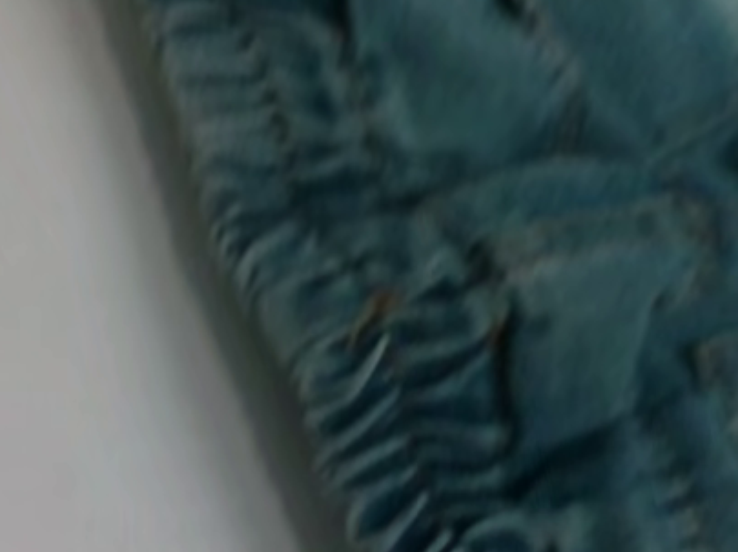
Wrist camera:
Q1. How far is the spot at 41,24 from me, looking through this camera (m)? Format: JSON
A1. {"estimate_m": 0.214}

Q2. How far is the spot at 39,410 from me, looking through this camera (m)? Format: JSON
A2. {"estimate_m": 0.185}

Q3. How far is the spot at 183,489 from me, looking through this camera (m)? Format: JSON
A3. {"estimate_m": 0.196}

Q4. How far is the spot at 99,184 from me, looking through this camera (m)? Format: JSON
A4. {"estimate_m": 0.209}

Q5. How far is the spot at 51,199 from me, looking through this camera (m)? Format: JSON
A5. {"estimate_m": 0.201}

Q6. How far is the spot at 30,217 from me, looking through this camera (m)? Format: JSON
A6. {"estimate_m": 0.197}

